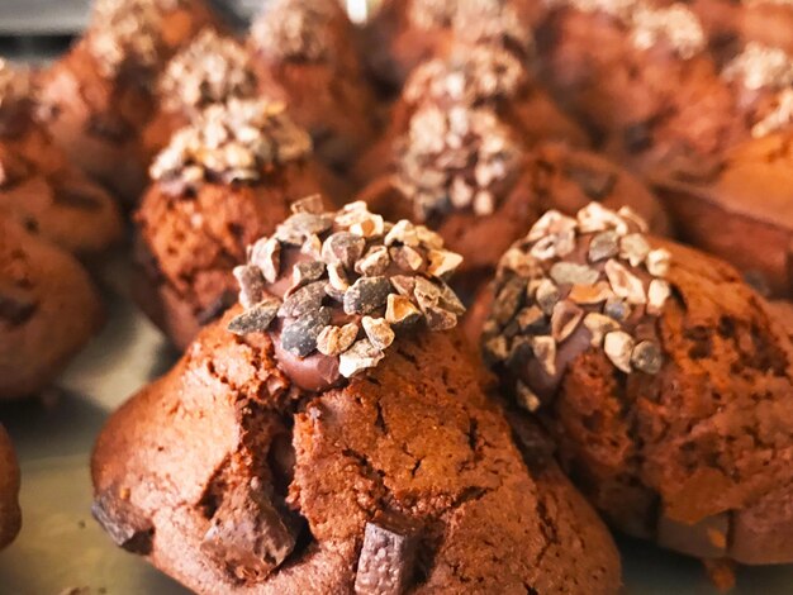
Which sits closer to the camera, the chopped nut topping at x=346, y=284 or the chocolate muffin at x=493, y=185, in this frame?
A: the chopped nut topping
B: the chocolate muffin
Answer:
A: the chopped nut topping
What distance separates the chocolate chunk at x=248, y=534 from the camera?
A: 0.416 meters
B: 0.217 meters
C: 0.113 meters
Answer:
B: 0.217 meters
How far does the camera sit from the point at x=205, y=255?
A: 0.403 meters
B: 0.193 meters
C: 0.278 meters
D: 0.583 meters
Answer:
C: 0.278 meters
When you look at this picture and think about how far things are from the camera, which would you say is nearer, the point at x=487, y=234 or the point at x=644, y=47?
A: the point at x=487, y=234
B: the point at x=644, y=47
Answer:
A: the point at x=487, y=234
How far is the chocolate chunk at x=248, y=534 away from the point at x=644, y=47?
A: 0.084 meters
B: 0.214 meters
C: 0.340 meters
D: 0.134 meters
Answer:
B: 0.214 meters
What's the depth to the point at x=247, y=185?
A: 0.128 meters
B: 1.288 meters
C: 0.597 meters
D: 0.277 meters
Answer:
D: 0.277 meters
